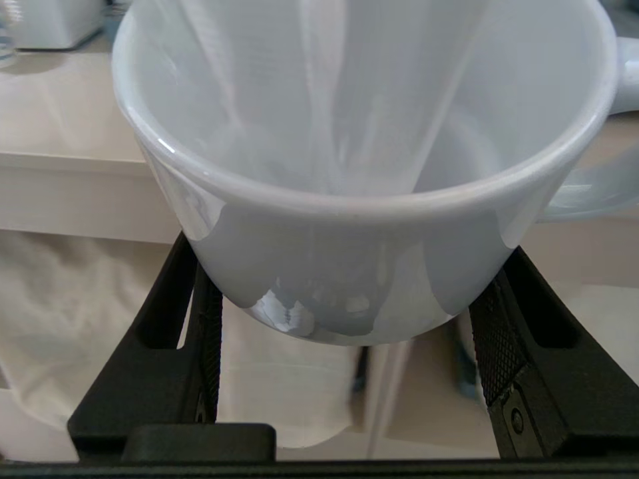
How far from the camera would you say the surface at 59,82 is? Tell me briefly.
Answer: From the lens, the surface at 59,82 is about 50.0 cm away.
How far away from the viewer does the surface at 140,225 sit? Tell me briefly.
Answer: The z-distance from the camera to the surface at 140,225 is 42.7 cm.
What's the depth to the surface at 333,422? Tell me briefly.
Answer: The camera is separated from the surface at 333,422 by 69.0 cm.
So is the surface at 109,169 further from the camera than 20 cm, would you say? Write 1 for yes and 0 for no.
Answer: 1
